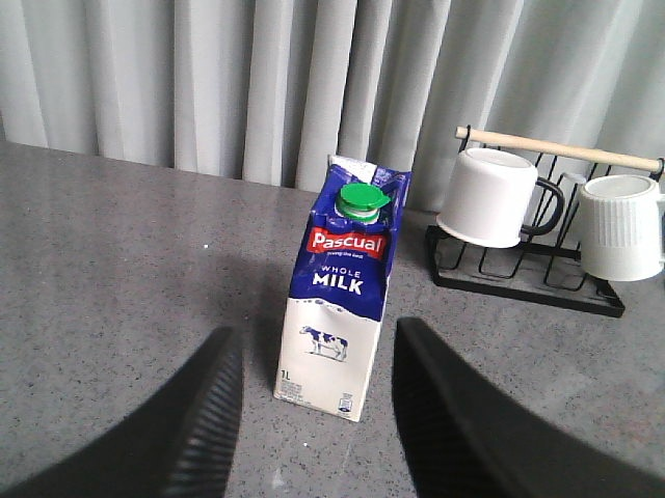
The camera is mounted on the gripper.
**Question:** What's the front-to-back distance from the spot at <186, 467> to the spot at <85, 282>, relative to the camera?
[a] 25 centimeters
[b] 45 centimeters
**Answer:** b

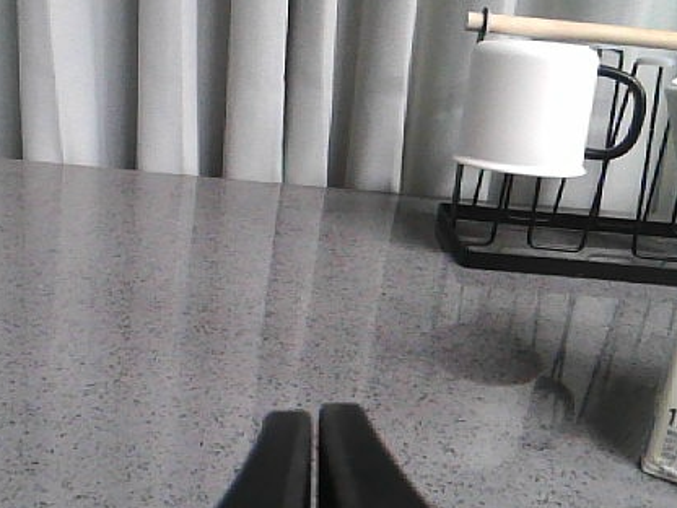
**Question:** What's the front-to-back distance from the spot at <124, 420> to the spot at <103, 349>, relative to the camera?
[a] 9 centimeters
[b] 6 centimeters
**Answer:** b

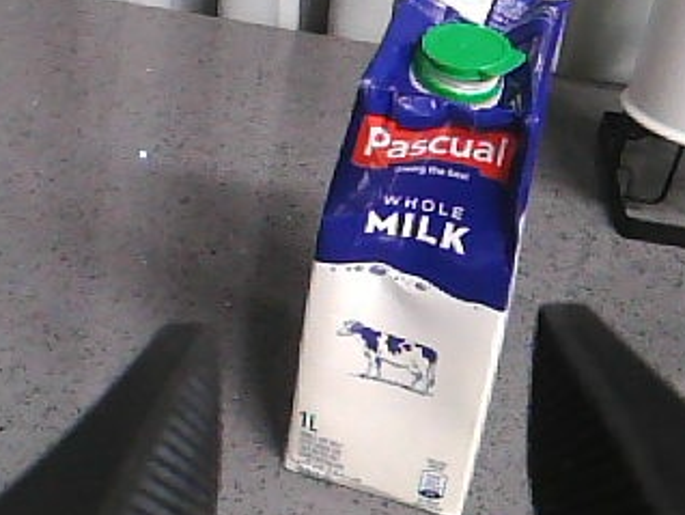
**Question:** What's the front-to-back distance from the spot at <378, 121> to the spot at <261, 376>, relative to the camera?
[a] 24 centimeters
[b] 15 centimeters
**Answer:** b

